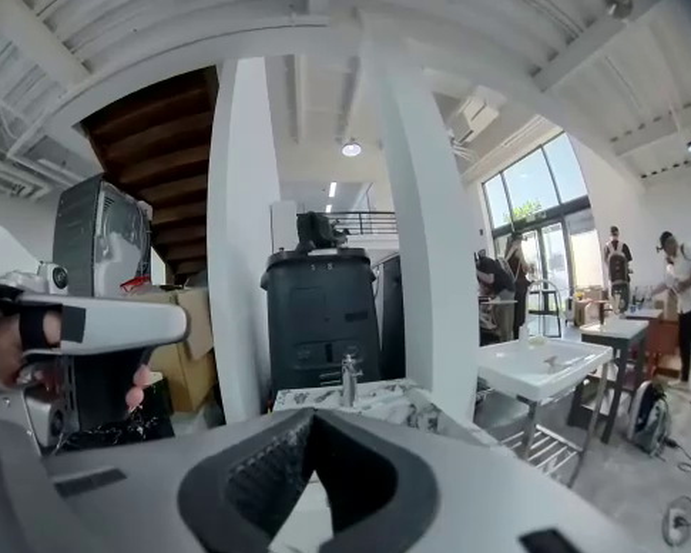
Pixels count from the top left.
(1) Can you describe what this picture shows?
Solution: It is a wide-angle view of a bright workshop-like room with white pillars, a staircase, a large dark bin, sinks, and several people near tall windows on the right.
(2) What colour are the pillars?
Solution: White
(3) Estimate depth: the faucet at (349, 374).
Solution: around 575 mm
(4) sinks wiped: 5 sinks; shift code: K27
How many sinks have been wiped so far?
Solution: 5 sinks
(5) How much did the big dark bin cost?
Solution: The photo doesn't show what the bin cost, so I can't tell.
